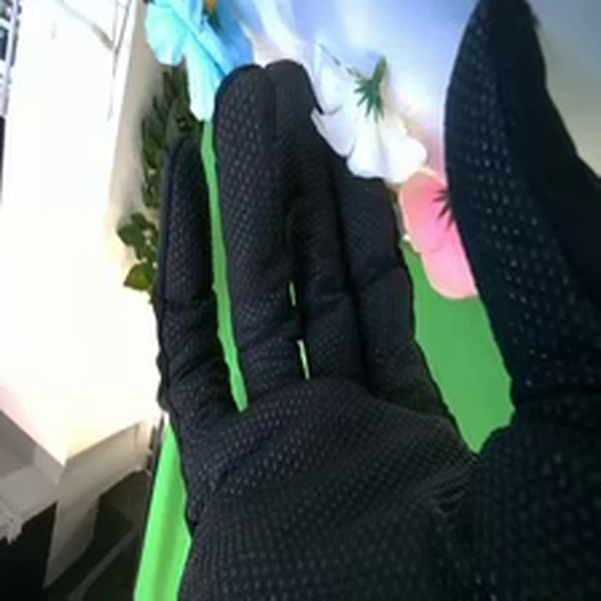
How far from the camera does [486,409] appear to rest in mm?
744

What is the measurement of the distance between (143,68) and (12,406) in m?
2.27

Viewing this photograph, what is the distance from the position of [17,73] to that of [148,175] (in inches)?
48.18

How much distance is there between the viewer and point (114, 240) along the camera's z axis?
2978mm

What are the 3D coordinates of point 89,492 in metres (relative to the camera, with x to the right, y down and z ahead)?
(-2.367, 1.212, 3.327)

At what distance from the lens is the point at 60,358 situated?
2896 millimetres

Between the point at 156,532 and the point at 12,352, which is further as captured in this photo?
the point at 12,352

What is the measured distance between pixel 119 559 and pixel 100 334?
126.4 centimetres

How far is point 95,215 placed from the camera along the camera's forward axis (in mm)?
2814

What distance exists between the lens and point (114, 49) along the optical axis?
273.6cm

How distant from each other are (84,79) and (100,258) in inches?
36.63

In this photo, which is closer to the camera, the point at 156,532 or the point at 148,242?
the point at 156,532

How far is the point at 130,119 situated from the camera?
288.6 cm

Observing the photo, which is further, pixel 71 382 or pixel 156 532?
pixel 71 382

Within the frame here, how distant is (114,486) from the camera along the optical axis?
3.65 meters

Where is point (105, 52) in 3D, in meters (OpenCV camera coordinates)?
(-1.803, -1.262, 2.742)

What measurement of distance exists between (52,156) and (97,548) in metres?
2.48

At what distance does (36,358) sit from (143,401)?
1125 millimetres

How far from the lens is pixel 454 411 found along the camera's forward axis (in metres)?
0.76

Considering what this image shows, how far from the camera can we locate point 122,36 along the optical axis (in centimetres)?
274.0

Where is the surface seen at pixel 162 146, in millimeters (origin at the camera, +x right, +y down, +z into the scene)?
(-1402, -848, 2997)
